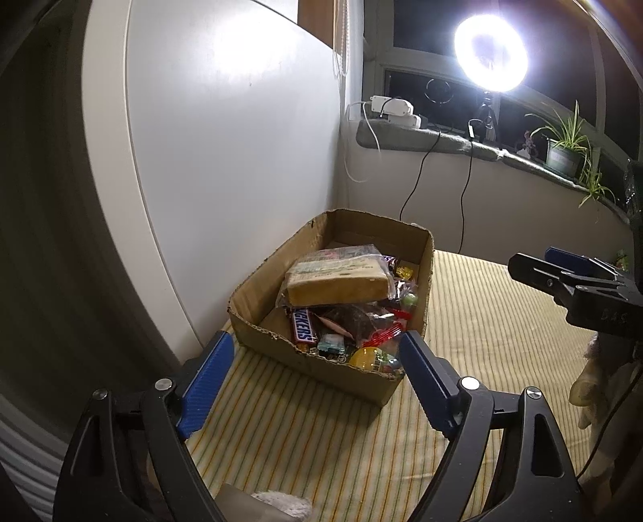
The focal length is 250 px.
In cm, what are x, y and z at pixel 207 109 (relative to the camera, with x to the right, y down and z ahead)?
(-10.3, -14.9, 18.2)

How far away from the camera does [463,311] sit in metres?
0.29

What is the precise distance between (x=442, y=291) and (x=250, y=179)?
304mm

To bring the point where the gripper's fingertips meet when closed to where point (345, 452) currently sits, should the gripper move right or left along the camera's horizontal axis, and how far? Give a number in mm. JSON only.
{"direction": "right", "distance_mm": 23}

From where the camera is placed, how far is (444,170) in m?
0.58

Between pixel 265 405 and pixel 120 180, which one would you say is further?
pixel 265 405

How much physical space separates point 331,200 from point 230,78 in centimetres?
50.7

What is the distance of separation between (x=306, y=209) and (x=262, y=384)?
15.39 inches

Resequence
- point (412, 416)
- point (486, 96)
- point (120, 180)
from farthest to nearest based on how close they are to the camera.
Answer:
point (486, 96) → point (412, 416) → point (120, 180)

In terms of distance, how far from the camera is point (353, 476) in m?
0.14

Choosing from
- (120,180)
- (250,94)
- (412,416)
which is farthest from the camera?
(250,94)

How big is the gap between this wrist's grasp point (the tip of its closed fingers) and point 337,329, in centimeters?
11.5

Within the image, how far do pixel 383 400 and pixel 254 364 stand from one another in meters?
0.13

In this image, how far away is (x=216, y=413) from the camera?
0.591 feet

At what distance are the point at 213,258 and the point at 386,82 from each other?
54.66 inches

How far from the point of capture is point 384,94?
3.594 ft

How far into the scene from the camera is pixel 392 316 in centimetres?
23.8

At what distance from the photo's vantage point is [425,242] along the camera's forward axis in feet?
1.12

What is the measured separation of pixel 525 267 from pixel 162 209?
271mm

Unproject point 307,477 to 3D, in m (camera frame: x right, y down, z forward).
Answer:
(-0.007, 0.163, 0.140)

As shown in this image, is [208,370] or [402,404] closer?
[208,370]

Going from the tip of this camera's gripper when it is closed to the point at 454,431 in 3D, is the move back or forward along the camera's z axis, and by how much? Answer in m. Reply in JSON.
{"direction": "back", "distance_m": 0.077}

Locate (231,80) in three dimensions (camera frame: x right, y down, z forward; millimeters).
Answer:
(-90, -196, 194)

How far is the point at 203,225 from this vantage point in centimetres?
23.1

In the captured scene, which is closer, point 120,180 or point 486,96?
point 120,180

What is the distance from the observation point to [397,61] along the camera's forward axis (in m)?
0.94

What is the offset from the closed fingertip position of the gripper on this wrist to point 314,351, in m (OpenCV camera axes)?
(-0.002, 0.045, 0.093)
